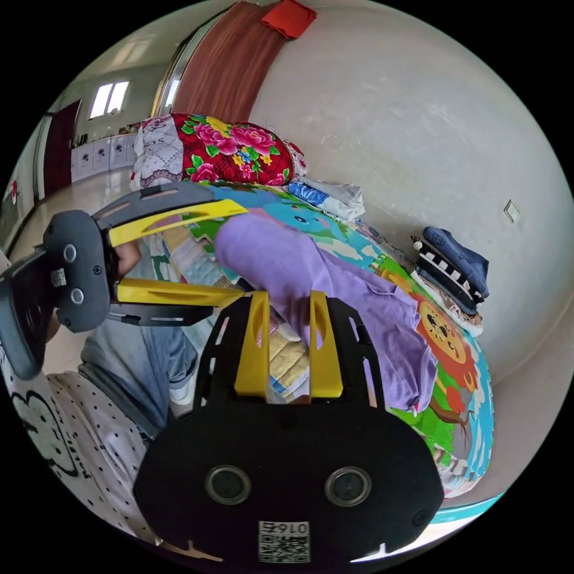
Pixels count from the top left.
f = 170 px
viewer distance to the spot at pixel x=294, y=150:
43.1 inches
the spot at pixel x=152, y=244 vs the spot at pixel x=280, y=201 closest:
the spot at pixel x=152, y=244
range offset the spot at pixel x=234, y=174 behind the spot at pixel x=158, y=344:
14.4 inches
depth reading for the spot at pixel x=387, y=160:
34.6 inches
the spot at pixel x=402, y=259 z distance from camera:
39.1 inches
